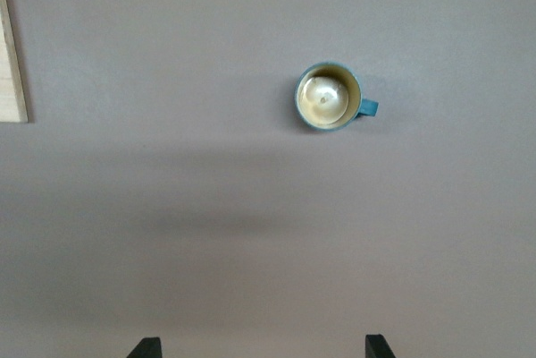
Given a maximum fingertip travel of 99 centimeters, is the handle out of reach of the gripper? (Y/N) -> N.
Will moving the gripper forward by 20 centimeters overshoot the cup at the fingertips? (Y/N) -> N.
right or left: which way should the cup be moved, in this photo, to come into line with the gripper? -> Left.
